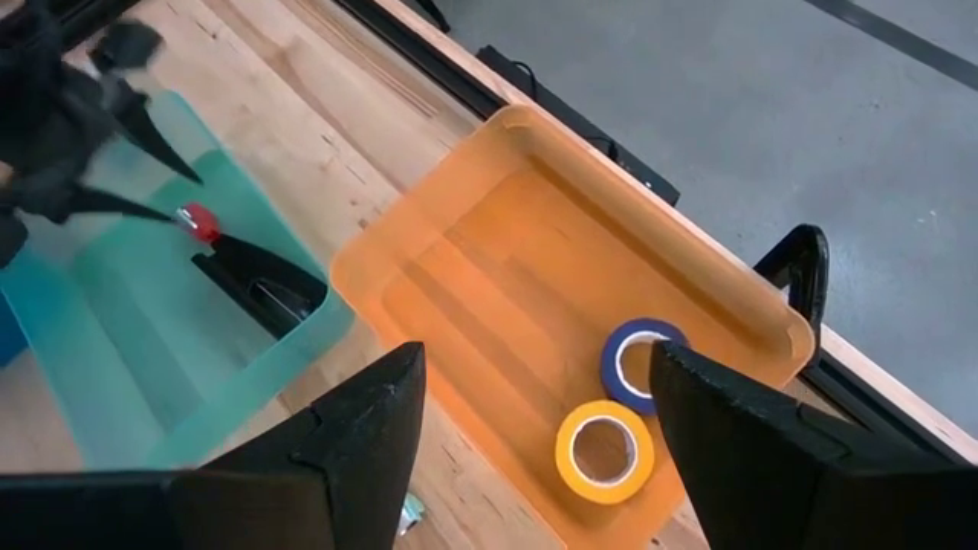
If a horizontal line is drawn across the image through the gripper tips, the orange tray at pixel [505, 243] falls above it.
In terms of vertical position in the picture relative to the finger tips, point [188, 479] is further down.
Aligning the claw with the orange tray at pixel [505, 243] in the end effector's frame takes 0.005 m to the left and 0.059 m down.
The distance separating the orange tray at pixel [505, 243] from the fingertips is 0.287 m.
